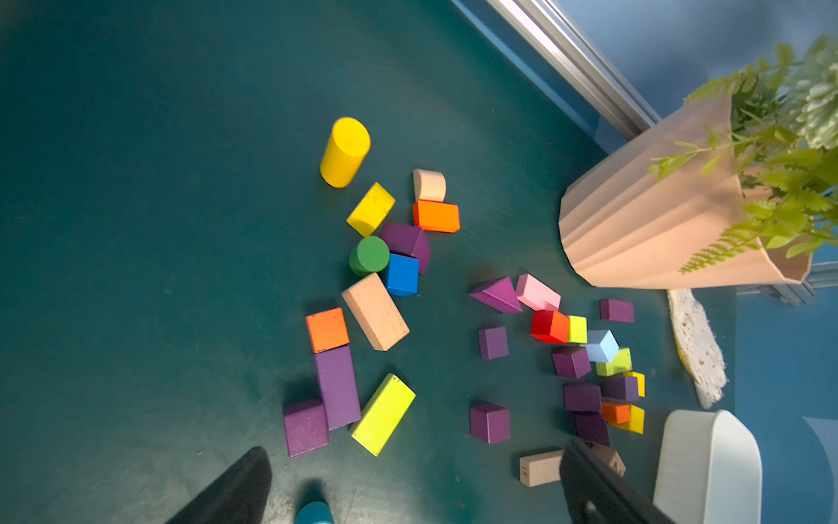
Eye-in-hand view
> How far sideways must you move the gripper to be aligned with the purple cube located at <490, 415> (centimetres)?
That's 7.6 cm right.
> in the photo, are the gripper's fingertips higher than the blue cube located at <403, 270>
No.
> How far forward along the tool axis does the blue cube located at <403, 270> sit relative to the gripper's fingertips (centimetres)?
Approx. 18.1 cm.
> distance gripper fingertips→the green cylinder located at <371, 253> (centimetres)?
Around 18.1 cm, I'd say.
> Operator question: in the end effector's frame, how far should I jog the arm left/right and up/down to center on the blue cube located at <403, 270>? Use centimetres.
It's 0.9 cm left and 2.2 cm down in the gripper's frame.
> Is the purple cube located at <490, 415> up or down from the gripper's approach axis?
The gripper should go down.
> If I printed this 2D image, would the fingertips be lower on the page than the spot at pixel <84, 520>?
No.
